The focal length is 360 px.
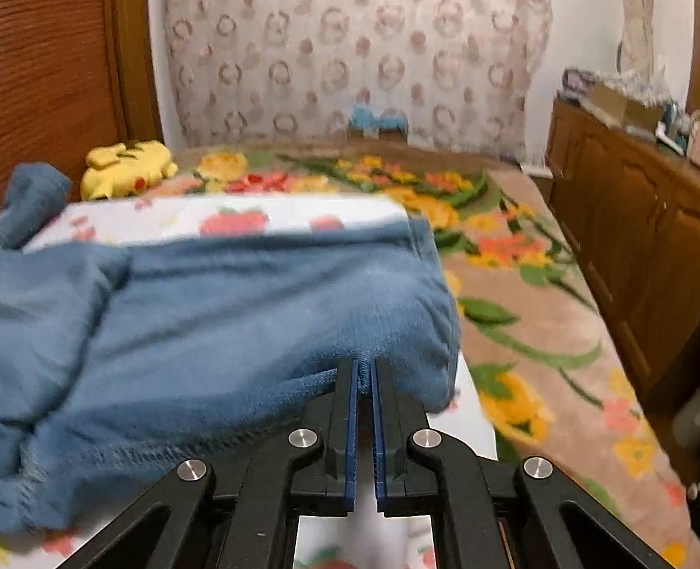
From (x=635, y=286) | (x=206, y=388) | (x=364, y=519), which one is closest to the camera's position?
(x=364, y=519)

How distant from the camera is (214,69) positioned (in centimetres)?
182.4

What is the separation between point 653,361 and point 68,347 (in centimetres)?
135.0

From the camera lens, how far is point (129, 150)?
1082 millimetres

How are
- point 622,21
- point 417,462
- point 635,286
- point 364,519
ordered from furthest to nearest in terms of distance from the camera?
point 622,21 > point 635,286 > point 364,519 > point 417,462

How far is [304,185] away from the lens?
42.39 inches

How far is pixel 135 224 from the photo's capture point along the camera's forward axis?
1.323ft

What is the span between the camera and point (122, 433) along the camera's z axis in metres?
0.159

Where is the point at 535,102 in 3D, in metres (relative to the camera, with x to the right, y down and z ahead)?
(1.026, -1.015, 1.677)

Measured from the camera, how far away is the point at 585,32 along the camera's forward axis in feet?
4.444

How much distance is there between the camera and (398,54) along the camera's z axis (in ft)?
5.508

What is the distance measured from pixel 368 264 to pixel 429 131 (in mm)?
1855

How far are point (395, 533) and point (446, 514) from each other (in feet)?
0.349

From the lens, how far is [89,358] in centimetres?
20.4

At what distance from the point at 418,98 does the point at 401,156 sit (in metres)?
0.749

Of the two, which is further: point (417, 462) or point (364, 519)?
point (364, 519)

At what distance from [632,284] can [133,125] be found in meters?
1.998

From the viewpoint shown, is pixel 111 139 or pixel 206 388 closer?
pixel 206 388

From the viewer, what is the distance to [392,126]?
70.33 inches

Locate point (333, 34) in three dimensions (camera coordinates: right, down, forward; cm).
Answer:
(-9.8, -135.1, 165.5)

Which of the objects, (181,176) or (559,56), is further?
(559,56)

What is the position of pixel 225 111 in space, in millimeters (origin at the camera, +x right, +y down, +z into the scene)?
(-765, -1045, 1975)

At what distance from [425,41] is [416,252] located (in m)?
1.846
